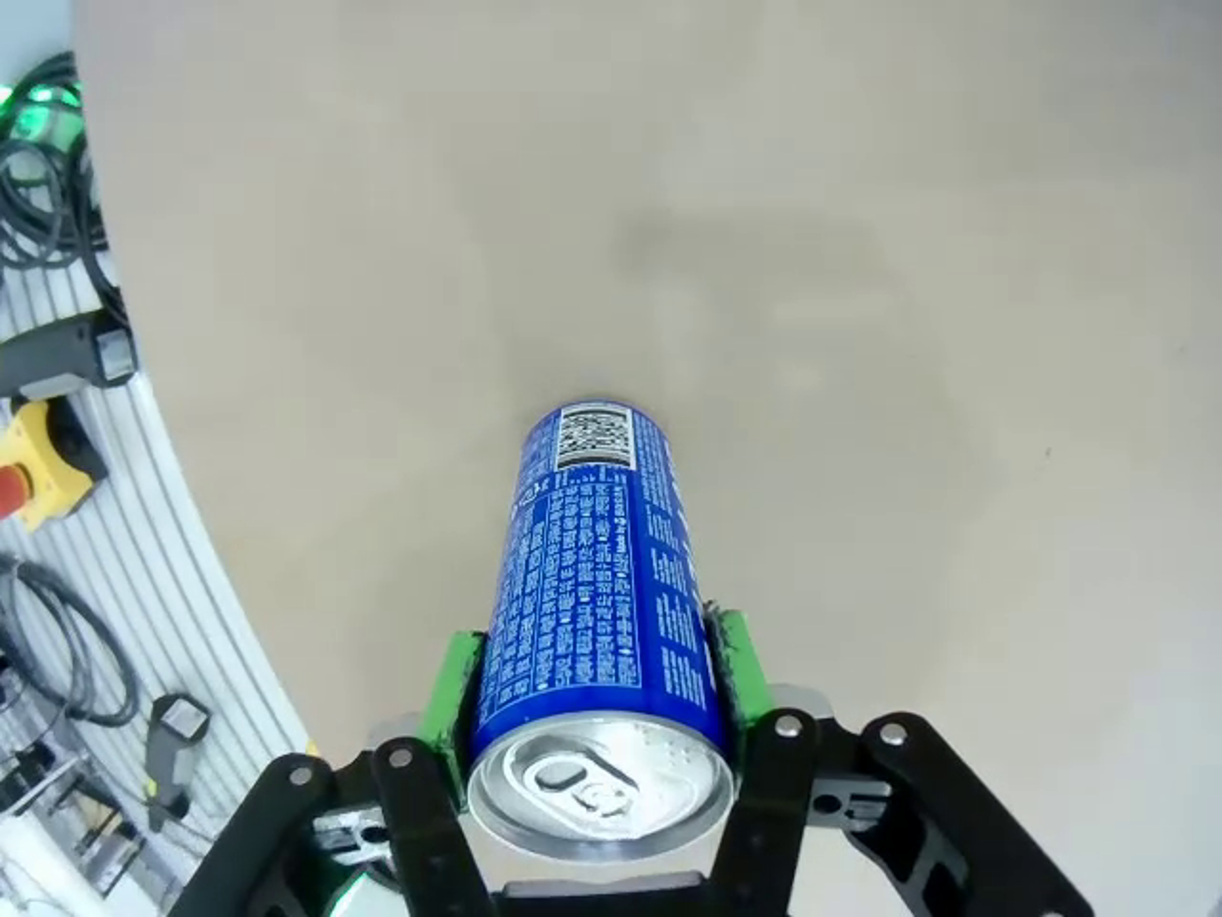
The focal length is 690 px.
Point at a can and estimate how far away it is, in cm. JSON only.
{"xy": [600, 740], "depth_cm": 10.8}
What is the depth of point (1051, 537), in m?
0.23
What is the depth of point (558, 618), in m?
0.13
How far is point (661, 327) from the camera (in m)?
0.22
